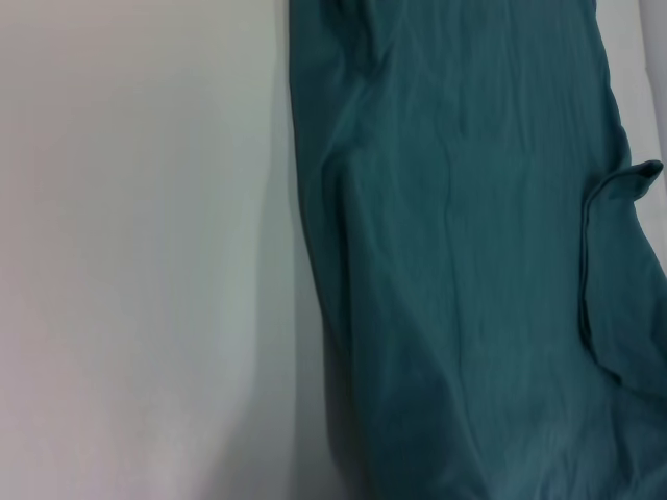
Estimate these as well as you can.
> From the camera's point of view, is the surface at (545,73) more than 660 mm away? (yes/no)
no
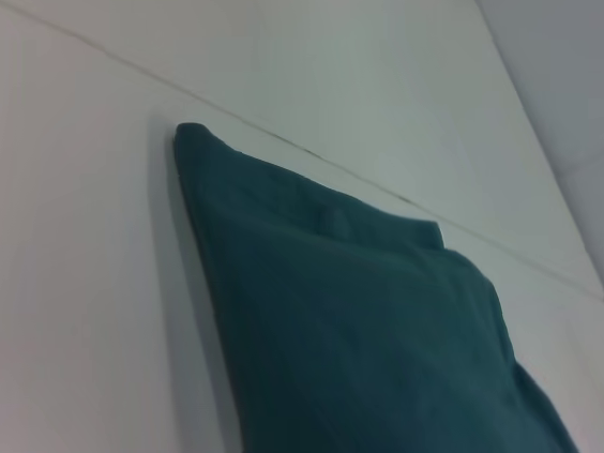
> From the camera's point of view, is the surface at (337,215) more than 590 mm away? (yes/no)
no
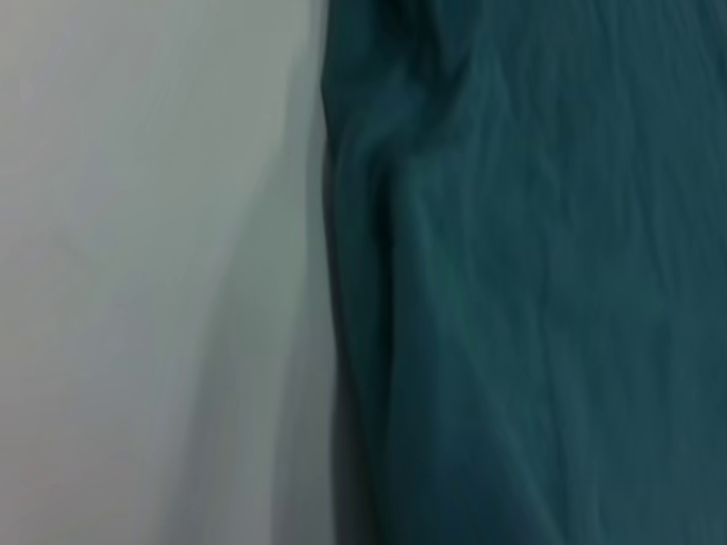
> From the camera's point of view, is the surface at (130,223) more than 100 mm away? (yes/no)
yes
